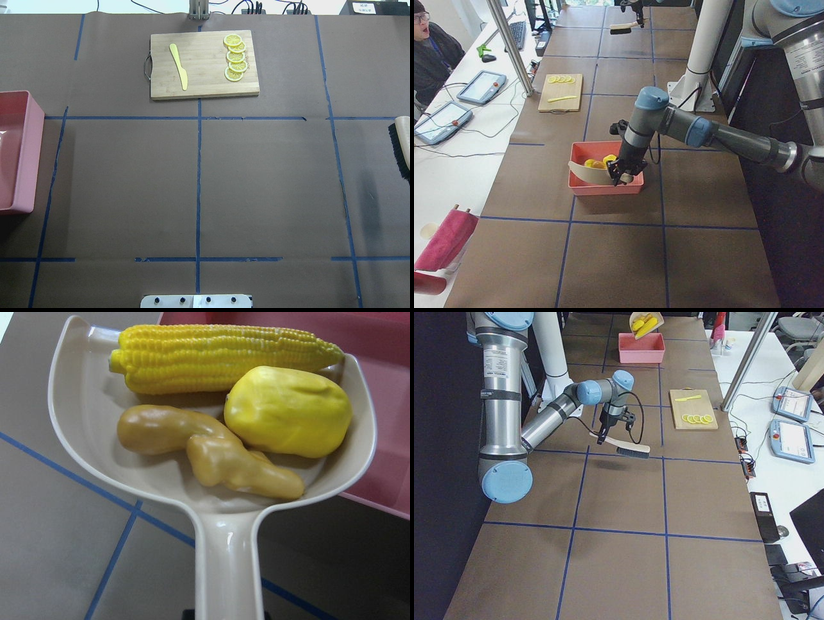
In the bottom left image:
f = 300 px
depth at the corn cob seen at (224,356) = 21.7 cm
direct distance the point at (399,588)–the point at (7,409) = 69.9 cm
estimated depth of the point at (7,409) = 57.1 cm
